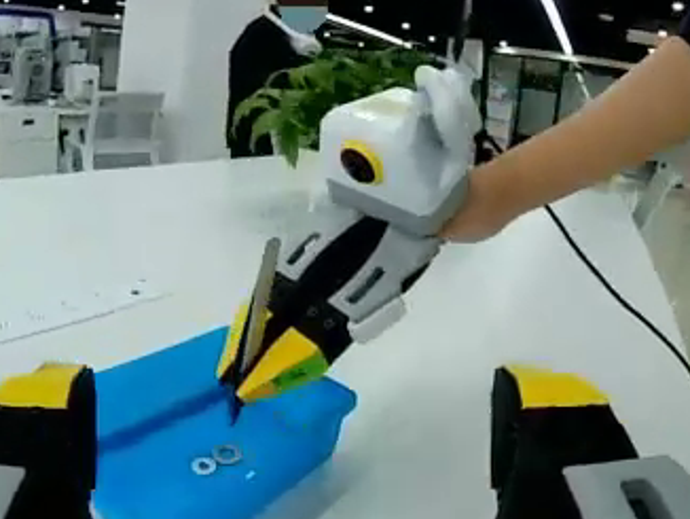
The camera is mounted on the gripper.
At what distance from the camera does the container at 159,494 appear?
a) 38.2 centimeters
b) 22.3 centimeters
b) 22.3 centimeters
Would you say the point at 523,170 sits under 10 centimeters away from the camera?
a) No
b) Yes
a) No
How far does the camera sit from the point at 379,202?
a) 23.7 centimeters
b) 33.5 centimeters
a) 23.7 centimeters
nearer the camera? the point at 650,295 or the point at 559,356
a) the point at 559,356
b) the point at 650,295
a) the point at 559,356
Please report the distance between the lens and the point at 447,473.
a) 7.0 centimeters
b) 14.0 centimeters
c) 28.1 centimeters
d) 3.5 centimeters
c) 28.1 centimeters
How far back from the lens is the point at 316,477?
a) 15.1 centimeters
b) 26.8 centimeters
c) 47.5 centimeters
b) 26.8 centimeters
